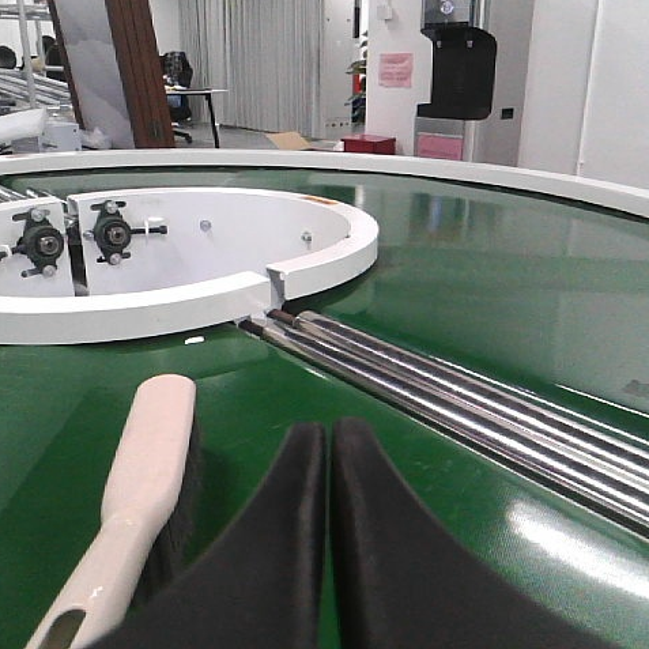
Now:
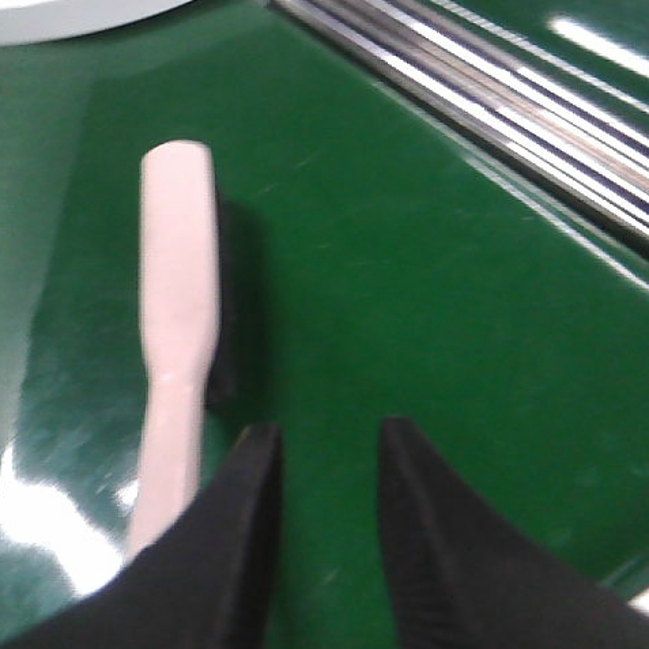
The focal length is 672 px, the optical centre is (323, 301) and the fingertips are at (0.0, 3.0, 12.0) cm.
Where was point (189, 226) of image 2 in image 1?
[169, 423]
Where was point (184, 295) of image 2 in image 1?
[151, 465]
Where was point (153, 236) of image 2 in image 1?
[134, 429]
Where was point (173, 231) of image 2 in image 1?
[153, 425]
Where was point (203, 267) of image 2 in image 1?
[174, 450]
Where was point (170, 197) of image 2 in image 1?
[157, 407]
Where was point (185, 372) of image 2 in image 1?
[139, 513]
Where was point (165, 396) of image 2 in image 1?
[114, 527]
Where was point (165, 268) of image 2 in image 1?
[138, 449]
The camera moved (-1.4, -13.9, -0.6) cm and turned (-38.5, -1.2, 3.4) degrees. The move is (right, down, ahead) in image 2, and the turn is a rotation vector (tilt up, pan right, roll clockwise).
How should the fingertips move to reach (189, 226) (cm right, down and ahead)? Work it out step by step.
Match in image 1: (169, 423)
Lens distortion: small
Corrected for the turn = (169, 423) rotated by (38.5, 1.2, -3.4) degrees = (161, -48)
Parallax in y = -48 - 226 = -274 px
Pixels from centre = -48 - 301 = -349 px
Depth = (focal length * move down - pixels from centre * move ahead) / parallax = (672 * (-13.9) - (-349) * (-0.6)) / (-274) = (-9340.8 - 209.4) / (-274) = -9550.2 / (-274) = 34.9 cm
Right of the camera = (x - centre x) * depth / focal length = (189 - 323) * 34.9 / 672 = -7.0 cm
Down from the camera = (y - centre y) * depth / focal length = (226 - 301) * 34.9 / 672 = -3.9 cm
Offset = (right, down, depth) - fingertips = (-7.0, -3.9, 34.9) - (0.0, 3.0, 12.0) = (-7.0, -6.9, 22.9) cm
Between the fingers? no
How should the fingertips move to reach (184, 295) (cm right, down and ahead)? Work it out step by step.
Match in image 1: (151, 465)
Lens distortion: small
Corrected for the turn = (151, 465) rotated by (38.5, 1.2, -3.4) degrees = (152, 2)
Parallax in y = 2 - 295 = -293 px
Pixels from centre = 2 - 301 = -299 px
Depth = (focal length * move down - pixels from centre * move ahead) / parallax = (672 * (-13.9) - (-299) * (-0.6)) / (-293) = (-9340.8 - 179.4) / (-293) = -9520.2 / (-293) = 32.5 cm
Right of the camera = (x - centre x) * depth / focal length = (184 - 323) * 32.5 / 672 = -6.7 cm
Down from the camera = (y - centre y) * depth / focal length = (295 - 301) * 32.5 / 672 = -0.3 cm
Offset = (right, down, depth) - fingertips = (-6.7, -0.3, 32.5) - (0.0, 3.0, 12.0) = (-6.7, -3.3, 20.5) cm
Between the fingers? no
